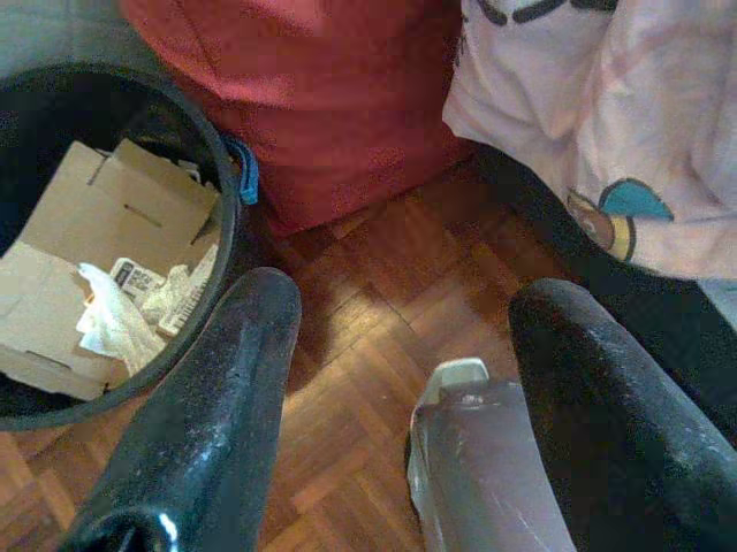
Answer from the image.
**Report the depth value at the wooden floor at pixel column 380, row 230.**
24.4 inches

**Work out how far pixel column 131, row 299 is from the camera's viewpoint.**
18.4 inches

**From this vantage point, how far off is pixel column 456, row 334?**
22.9 inches

**What is the Euclidean distance between the wooden floor at pixel column 380, row 230 and pixel column 180, row 168?**
10.3 inches

**Depth to pixel column 99, row 162, please.**
17.1 inches

**Tell me the distance from the viewpoint to pixel column 660, row 61.**
10.2 inches

**Please determine whether pixel column 180, row 168 is closer to the camera than pixel column 577, row 522. Reply YES or NO.**
NO

**Where along the depth axis is pixel column 361, row 168, counting from the camera?**
20.8 inches

